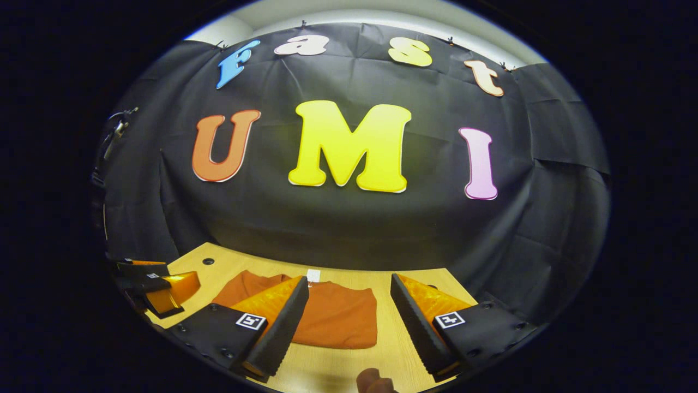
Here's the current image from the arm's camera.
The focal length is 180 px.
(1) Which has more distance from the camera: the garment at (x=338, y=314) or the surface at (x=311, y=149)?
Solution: The surface at (x=311, y=149).
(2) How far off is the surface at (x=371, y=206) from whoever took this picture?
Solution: 0.521 metres.
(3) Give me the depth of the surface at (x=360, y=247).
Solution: 0.580 metres.
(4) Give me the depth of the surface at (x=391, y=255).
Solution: 0.601 metres.
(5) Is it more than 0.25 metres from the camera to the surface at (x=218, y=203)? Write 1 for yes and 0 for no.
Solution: 1
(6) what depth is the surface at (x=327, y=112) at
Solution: 0.467 metres.
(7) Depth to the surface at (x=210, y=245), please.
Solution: 0.605 metres.
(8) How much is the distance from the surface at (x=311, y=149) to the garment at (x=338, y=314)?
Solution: 0.521 metres.
